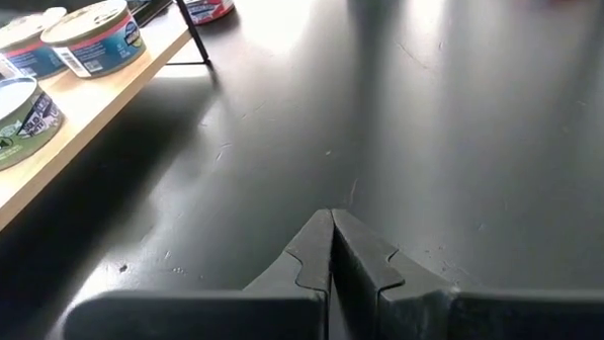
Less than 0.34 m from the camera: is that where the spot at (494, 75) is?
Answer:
Yes
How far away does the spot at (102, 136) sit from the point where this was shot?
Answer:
0.334 m
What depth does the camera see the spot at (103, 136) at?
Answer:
0.334 m
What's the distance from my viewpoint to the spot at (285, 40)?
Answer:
0.388 m
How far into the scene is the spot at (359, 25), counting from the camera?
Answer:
0.373 m
